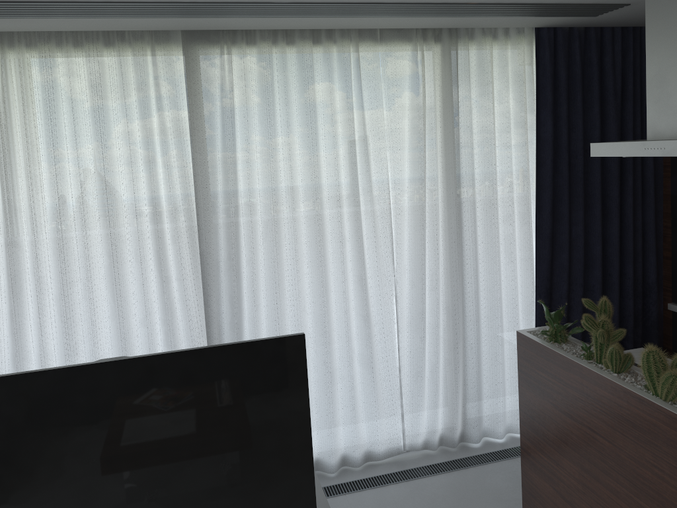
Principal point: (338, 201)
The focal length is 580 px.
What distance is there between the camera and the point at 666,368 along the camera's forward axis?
2044 millimetres

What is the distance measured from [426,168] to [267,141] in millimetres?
977

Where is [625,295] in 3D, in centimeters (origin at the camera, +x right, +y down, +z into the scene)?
(188, 61, 382)

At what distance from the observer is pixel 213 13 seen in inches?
104

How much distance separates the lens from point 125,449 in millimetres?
1845

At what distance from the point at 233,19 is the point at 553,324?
2074 mm

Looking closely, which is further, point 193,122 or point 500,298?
point 500,298

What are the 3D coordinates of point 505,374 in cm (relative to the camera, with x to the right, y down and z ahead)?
(107, 110, 373)

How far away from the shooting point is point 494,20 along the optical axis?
3.22m

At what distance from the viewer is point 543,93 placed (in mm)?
3566

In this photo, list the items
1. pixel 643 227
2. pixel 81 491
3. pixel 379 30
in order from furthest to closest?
pixel 643 227 → pixel 379 30 → pixel 81 491

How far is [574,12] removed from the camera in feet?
10.2

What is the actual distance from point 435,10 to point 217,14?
3.44 ft

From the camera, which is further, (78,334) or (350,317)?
(350,317)

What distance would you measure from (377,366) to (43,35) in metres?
2.55

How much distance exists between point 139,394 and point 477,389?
240 cm

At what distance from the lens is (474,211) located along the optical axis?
11.6 ft

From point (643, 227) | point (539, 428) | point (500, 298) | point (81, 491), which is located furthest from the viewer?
point (643, 227)

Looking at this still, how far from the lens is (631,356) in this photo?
7.48 feet

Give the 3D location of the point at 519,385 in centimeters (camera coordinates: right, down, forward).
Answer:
(89, 90, 287)

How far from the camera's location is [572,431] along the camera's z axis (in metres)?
2.49

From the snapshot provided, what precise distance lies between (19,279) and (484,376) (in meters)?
2.75

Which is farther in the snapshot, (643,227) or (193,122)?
(643,227)
